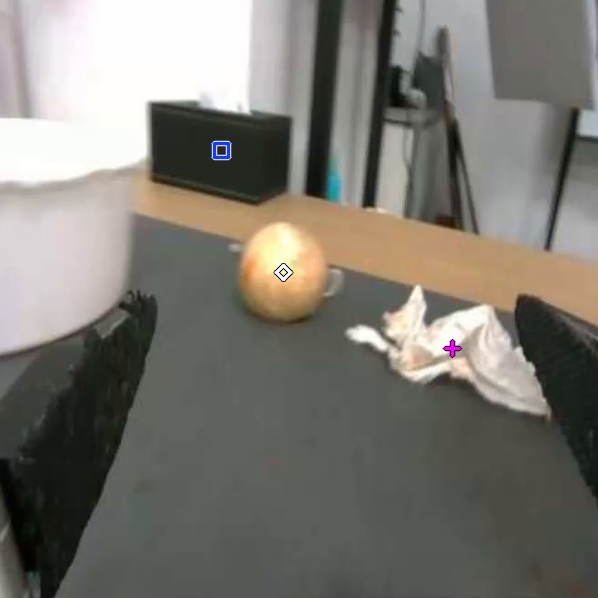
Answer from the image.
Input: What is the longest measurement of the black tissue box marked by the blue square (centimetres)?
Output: 22.9 cm
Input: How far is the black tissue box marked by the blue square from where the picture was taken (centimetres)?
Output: 69.3 cm
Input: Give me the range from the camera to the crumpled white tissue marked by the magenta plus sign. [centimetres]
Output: 32.8 cm
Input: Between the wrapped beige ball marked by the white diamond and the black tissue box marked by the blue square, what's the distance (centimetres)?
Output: 38.5 cm
